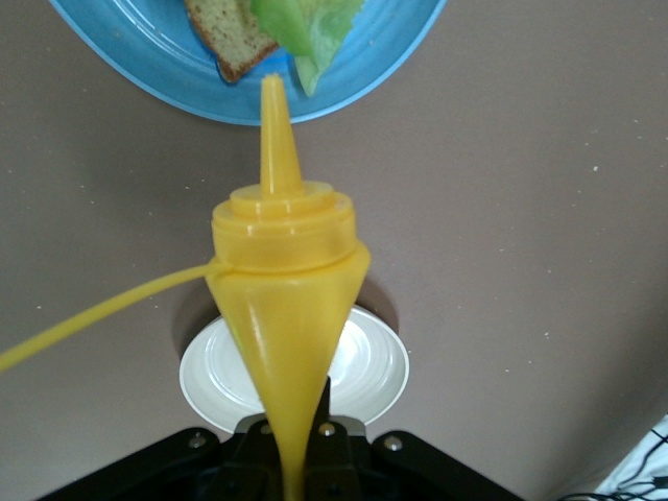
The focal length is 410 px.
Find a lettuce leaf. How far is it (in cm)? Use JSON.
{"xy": [309, 28], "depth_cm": 19.8}
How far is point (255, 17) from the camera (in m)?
0.200
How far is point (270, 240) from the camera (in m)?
0.112
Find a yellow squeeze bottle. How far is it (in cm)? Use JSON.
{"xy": [290, 255], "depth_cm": 11.3}
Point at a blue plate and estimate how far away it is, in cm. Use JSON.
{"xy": [147, 39], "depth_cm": 20.9}
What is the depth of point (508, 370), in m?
0.409
